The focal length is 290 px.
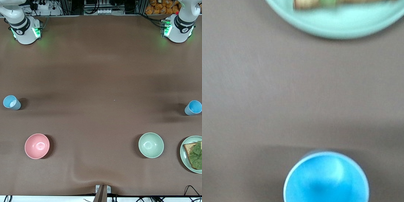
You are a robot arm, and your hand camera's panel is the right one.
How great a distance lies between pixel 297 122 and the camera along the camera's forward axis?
1.100 ft

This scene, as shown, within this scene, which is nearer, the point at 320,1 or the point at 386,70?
the point at 320,1

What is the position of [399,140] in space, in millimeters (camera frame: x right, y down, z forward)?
(114, 47, 335)

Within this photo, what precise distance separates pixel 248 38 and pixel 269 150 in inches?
5.16

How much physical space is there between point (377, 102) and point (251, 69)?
15.1 centimetres

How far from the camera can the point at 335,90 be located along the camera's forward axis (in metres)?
0.335

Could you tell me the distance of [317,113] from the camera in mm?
335

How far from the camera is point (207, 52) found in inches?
13.22

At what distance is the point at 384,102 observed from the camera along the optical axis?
1.100 feet

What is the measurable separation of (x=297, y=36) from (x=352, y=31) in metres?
0.061

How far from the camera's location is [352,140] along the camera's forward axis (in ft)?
1.099

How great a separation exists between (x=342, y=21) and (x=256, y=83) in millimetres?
119

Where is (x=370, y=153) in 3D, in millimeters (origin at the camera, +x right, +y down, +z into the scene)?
(80, 62, 335)

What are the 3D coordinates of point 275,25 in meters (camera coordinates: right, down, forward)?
(-0.032, -0.085, 0.336)

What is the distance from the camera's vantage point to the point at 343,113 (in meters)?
0.335

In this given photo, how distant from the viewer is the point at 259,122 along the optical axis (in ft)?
1.101

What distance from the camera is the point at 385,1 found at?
1.068 ft

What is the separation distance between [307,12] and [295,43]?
0.036 meters

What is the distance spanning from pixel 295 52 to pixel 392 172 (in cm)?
18.0

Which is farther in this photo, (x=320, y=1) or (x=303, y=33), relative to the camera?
(x=303, y=33)

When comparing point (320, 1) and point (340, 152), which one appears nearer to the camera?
point (320, 1)
